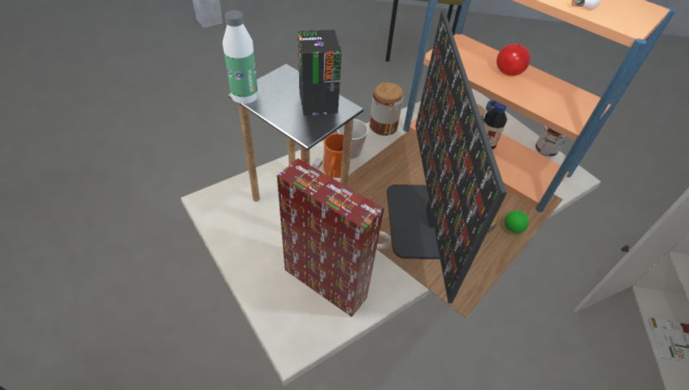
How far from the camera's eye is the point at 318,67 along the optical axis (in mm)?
764

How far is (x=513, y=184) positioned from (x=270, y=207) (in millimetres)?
620

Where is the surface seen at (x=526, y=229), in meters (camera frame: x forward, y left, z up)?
(1.047, -0.424, -0.081)

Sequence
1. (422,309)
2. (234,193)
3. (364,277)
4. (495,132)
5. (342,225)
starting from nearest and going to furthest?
(342,225) → (364,277) → (234,193) → (495,132) → (422,309)

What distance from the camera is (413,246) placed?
40.02 inches

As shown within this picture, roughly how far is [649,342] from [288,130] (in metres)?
1.766

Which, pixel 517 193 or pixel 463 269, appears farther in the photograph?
pixel 517 193

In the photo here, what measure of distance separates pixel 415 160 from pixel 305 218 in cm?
52.9

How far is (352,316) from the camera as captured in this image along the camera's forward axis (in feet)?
2.969

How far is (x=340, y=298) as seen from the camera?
88.7 centimetres

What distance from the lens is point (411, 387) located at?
1.606 m

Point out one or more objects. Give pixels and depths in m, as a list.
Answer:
- ball (517,222): 1.032 m
- bottle (240,59): 0.781 m
- mug (333,157): 1.094 m
- jar (549,142): 1.220 m

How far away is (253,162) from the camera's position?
39.19 inches

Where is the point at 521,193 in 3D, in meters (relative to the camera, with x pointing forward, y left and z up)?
(1.138, -0.448, 0.003)

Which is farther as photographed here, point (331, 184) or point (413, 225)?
point (413, 225)

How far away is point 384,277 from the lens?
97.3 centimetres

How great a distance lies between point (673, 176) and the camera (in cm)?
240.6

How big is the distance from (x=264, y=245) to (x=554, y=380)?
128.2cm
